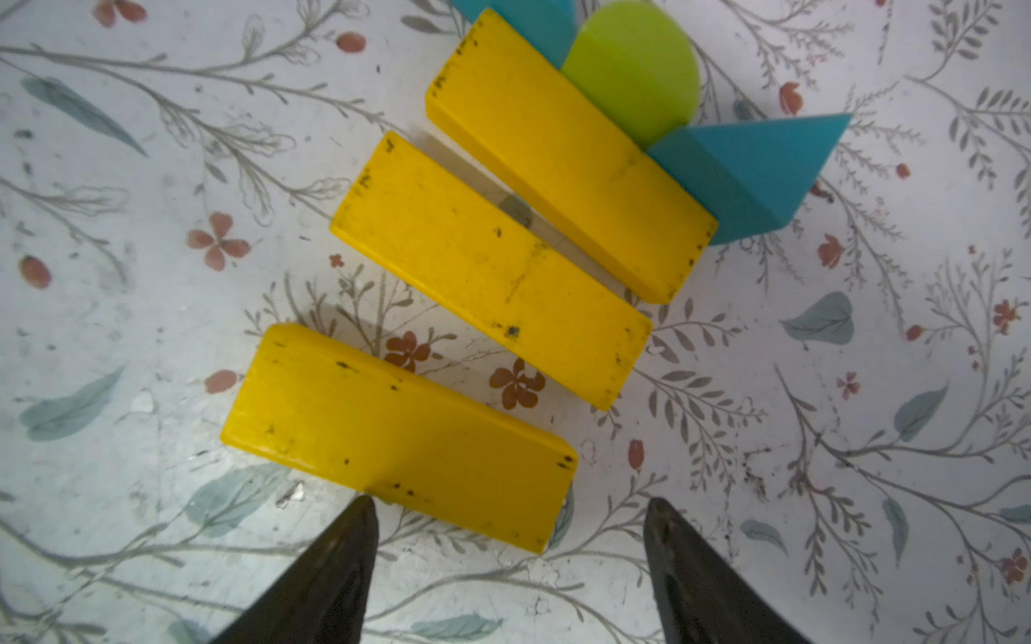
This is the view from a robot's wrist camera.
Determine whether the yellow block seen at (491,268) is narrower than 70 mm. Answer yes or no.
yes
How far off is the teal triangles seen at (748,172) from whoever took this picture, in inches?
In camera coordinates, the teal triangles seen at (748,172) has a depth of 4 in.
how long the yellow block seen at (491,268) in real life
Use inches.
Taking its longest dimension, the yellow block seen at (491,268) measures about 4 in.
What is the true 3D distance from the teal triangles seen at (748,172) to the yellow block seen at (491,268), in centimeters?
The direct distance between the teal triangles seen at (748,172) and the yellow block seen at (491,268) works out to 7 cm.
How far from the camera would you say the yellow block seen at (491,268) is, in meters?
The camera is separated from the yellow block seen at (491,268) by 0.10 m.
